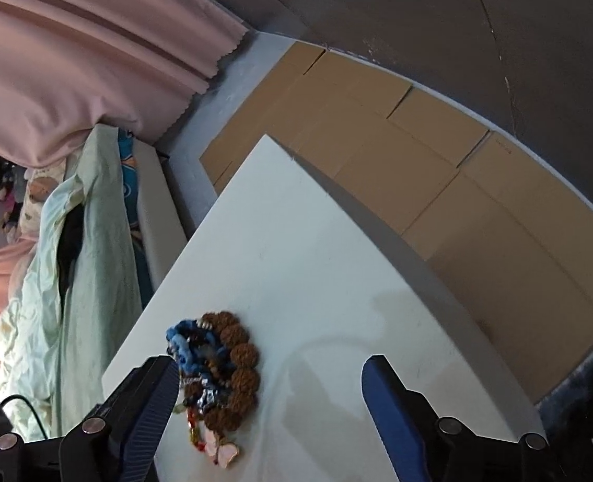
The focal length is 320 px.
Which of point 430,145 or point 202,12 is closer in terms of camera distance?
point 430,145

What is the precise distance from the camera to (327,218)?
8.56 inches

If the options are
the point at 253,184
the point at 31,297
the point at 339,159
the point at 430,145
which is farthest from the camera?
the point at 31,297

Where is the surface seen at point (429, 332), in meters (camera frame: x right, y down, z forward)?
(0.069, 0.044, 0.150)

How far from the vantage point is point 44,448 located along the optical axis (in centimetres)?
5.1

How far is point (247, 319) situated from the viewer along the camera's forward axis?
0.242 metres

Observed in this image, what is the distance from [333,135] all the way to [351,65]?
0.925 feet

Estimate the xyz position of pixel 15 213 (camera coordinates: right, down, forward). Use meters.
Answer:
(-2.029, -0.279, 1.692)

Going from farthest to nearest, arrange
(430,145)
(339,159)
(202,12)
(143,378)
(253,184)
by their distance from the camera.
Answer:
(202,12) → (339,159) → (430,145) → (253,184) → (143,378)

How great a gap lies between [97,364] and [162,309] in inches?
10.46

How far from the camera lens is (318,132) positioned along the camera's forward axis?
917 millimetres

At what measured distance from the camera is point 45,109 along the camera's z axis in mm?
1074

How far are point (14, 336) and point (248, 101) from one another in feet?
5.118

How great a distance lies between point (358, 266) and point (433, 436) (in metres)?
0.129

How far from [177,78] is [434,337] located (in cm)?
158.1

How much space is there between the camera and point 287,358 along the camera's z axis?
0.206 m

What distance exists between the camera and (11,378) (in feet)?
2.827

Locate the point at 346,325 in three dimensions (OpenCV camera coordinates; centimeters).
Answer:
(3.0, 5.0, 18.5)

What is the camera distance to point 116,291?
0.601 meters

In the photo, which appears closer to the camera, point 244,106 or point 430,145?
point 430,145

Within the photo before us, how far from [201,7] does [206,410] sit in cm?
161.5

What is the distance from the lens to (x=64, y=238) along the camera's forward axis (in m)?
0.713

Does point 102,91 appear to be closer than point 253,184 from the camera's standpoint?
No
